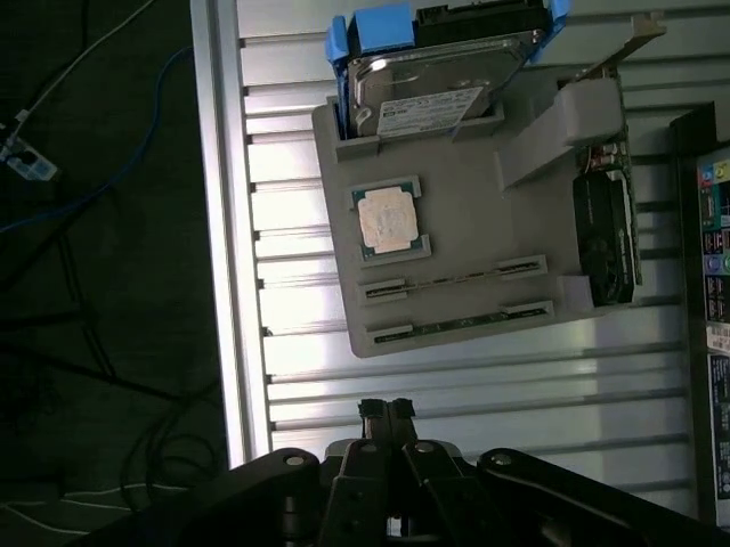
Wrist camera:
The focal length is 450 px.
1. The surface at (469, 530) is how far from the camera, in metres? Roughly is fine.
0.07 metres
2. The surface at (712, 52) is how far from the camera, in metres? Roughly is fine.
0.37 metres
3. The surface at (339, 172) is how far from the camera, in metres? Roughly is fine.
0.36 metres
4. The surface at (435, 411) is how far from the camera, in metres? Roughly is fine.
0.37 metres
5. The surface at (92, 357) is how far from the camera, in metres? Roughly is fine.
1.18 metres
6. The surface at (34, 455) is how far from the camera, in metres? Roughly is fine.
1.22 metres
